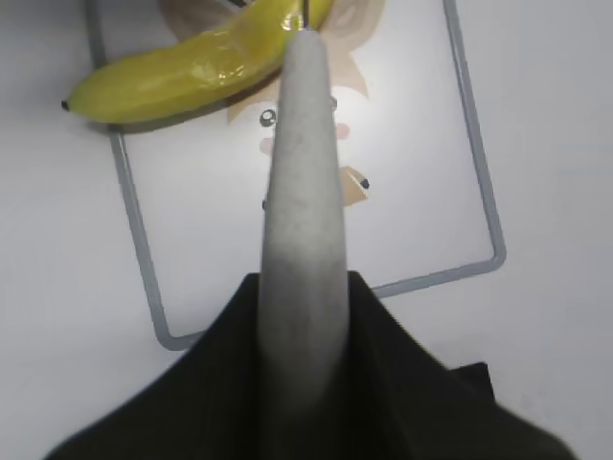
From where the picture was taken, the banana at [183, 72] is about 25.6 cm away.
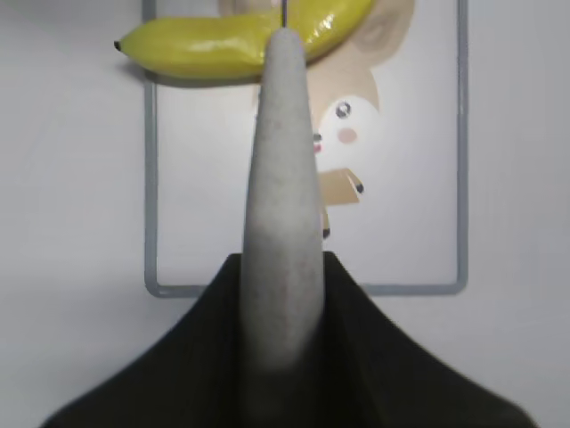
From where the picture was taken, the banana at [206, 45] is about 26.2 cm away.
